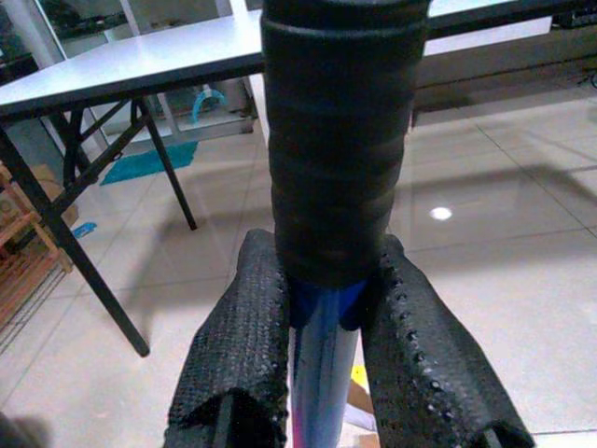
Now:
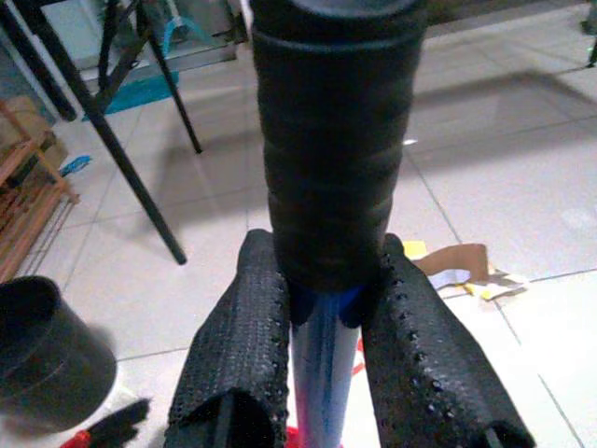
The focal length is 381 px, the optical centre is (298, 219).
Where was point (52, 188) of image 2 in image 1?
[47, 256]
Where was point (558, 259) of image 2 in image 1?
[551, 409]
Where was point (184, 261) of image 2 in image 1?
[146, 353]
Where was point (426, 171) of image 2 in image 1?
hidden
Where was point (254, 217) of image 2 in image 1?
hidden
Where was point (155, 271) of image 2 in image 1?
[117, 360]
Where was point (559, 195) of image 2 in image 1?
[560, 321]
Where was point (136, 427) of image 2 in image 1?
out of view
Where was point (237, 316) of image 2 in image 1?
on the gripper
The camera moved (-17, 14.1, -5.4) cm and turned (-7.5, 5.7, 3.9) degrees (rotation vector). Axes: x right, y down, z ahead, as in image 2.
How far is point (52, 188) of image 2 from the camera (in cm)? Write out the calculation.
Same point in image 1: (47, 256)
Lens distortion: small
With the camera's turn undone = (47, 256) rotated by (7.5, -5.7, -3.9) degrees = (-7, 226)
Disparity in x = -7 - 52 = -59 px
Pixels from centre = -7 - 298 = -305 px
Depth = (focal length · move right - pixels from centre · move ahead) / disparity = (381 · (-17) - (-305) · (-5.4)) / (-59) = (-6477 - 1647) / (-59) = -8124 / (-59) = 137.7 cm
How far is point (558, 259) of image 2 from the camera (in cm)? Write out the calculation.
Same point in image 1: (551, 409)
Lens distortion: small
With the camera's turn undone = (551, 409) rotated by (7.5, -5.7, -3.9) degrees = (498, 327)
Disparity in y = 327 - 259 = 68 px
Pixels from centre = 327 - 219 = 108 px
Depth = (focal length · move down - pixels from centre · move ahead) / disparity = (381 · 14.1 - 108 · (-5.4)) / 68 = (5372.1 - (-583.2)) / 68 = 5955.3 / 68 = 87.6 cm
